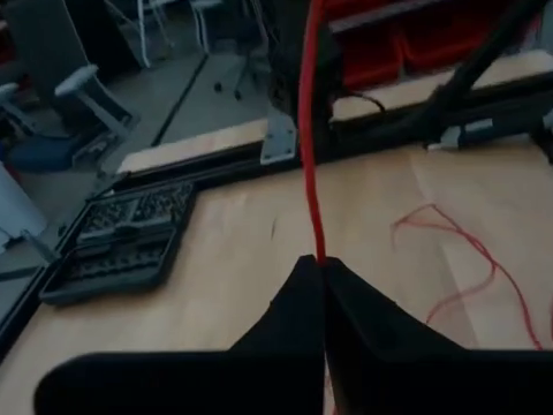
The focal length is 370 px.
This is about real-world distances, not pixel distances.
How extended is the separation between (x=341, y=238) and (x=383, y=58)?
160.6cm

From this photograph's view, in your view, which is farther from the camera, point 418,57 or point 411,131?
point 418,57

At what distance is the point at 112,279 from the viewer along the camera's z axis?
441 mm

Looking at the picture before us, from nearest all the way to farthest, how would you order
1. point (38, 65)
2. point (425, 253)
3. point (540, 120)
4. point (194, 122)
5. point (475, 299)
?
point (475, 299)
point (425, 253)
point (540, 120)
point (38, 65)
point (194, 122)

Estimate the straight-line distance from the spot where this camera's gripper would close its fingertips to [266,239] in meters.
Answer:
0.32

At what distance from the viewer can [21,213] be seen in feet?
7.22

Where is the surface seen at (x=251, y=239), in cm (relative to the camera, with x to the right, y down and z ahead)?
(-2.9, 3.7, 43.8)

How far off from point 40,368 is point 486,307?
0.43m

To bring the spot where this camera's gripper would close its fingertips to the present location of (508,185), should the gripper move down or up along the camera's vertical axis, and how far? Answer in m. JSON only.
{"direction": "up", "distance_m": 0.043}

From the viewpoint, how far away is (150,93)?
12.312ft

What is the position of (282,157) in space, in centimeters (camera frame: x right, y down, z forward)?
(0.9, -6.8, 51.1)

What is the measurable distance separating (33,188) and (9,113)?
0.84m

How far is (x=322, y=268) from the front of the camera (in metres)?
0.10

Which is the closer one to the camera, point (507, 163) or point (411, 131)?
point (507, 163)

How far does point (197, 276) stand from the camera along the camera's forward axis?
16.57 inches

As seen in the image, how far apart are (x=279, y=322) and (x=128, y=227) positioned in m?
0.47

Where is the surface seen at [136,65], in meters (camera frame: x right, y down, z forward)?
(-1.640, -1.670, 4.427)

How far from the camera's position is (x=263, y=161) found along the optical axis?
20.45 inches

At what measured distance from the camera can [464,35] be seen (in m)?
1.61

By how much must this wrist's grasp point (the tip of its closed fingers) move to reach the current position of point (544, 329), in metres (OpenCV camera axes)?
(0.181, 0.069, 0.152)

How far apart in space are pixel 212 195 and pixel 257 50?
8.832 ft

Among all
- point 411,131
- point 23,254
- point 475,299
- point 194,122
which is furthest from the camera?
point 194,122

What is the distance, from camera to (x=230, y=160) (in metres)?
0.57

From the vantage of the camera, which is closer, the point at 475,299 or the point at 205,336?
the point at 475,299

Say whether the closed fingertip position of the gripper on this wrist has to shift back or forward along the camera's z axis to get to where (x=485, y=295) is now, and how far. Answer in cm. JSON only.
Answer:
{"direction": "forward", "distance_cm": 18.6}

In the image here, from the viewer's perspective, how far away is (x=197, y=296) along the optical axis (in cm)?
39.6

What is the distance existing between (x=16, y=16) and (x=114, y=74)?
2386 millimetres
